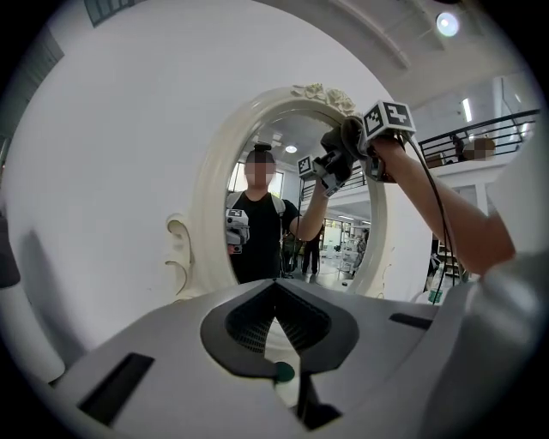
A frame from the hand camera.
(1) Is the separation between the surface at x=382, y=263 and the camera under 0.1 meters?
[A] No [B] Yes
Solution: [A] No
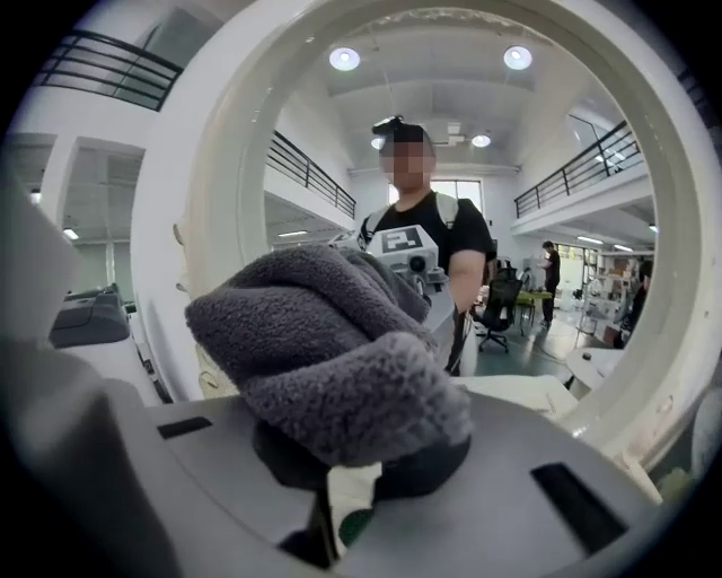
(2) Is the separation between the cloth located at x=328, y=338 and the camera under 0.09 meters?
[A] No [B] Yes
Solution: [B] Yes
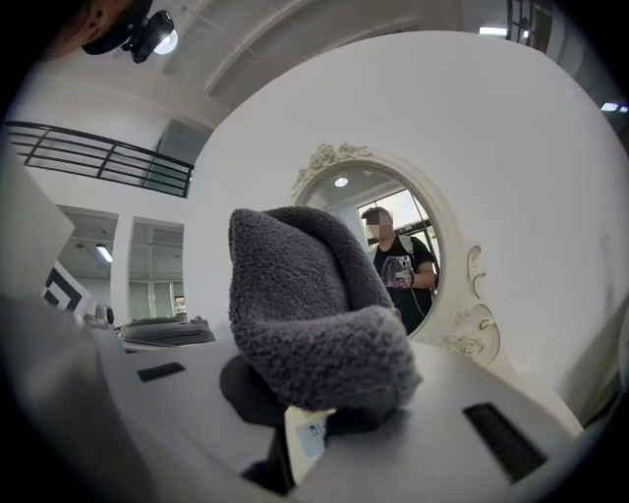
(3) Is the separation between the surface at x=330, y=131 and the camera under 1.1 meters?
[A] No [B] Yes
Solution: [B] Yes
